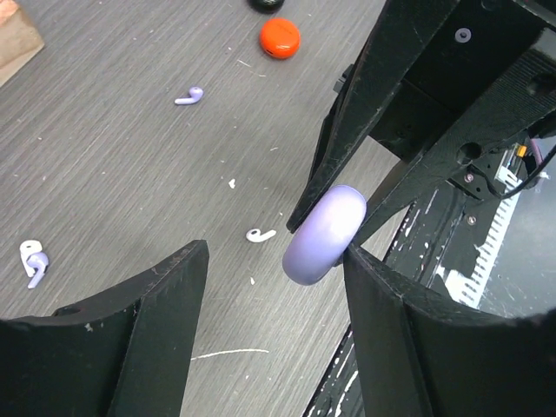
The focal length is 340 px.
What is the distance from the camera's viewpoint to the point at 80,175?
33.9 centimetres

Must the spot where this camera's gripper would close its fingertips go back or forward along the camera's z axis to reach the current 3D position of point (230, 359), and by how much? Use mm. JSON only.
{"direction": "forward", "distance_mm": 184}

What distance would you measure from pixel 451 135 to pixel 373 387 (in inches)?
3.86

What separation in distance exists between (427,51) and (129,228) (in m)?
0.30

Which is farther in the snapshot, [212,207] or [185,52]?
[185,52]

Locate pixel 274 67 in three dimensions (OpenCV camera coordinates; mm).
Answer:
(-4, -176, 419)

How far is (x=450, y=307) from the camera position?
0.256ft

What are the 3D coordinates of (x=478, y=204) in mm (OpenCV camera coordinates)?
(259, -7, 438)

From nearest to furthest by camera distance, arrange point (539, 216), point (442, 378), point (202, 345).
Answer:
point (442, 378) → point (202, 345) → point (539, 216)

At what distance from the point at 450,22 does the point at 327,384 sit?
0.33 meters

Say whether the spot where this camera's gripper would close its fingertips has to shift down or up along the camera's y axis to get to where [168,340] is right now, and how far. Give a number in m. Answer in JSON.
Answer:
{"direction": "down", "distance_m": 0.021}

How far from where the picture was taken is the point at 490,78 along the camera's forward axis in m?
0.13

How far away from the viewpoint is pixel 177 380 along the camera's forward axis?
108mm

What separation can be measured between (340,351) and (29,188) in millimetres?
352

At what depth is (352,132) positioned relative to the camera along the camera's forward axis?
0.15 m

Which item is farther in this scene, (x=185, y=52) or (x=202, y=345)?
(x=185, y=52)

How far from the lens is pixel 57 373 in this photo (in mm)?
54

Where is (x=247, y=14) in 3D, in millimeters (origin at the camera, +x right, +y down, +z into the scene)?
(-39, -247, 427)

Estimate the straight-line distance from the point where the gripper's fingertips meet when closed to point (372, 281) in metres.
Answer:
0.06

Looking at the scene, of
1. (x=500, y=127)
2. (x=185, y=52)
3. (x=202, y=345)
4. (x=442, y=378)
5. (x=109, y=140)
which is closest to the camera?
(x=442, y=378)

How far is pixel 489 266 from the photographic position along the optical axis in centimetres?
42.1

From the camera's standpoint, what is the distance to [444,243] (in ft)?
1.36

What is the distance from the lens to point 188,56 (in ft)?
1.30

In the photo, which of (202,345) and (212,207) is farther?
(212,207)

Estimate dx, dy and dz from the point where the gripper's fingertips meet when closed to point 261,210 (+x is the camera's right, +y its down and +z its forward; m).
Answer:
(-0.016, -0.016, 0.225)

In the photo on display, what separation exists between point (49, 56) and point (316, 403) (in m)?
0.46

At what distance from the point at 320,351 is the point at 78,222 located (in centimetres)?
27.5
